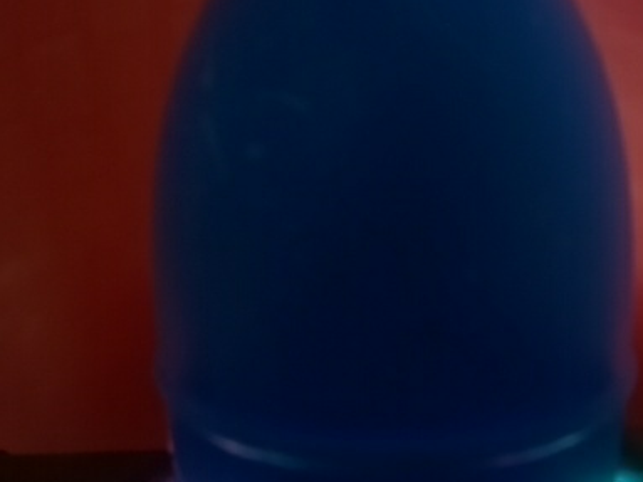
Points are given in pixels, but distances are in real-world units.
The estimated distance from pixel (371, 215) to pixel (130, 345) is 6 centimeters.
The range from the camera to pixel (336, 163) is 6 centimeters.
The straight-line distance between pixel (336, 163) and pixel (172, 66) is 4 centimeters.
The segment joining pixel (113, 407) and pixel (373, 215) has a length of 7 centimeters.
Relative to the camera, pixel (113, 407) sits at a depth of 10 centimeters.
Of pixel (373, 215) and pixel (172, 66), the more remote from the camera is pixel (172, 66).
Pixel (371, 215) is at a depth of 6 centimeters.
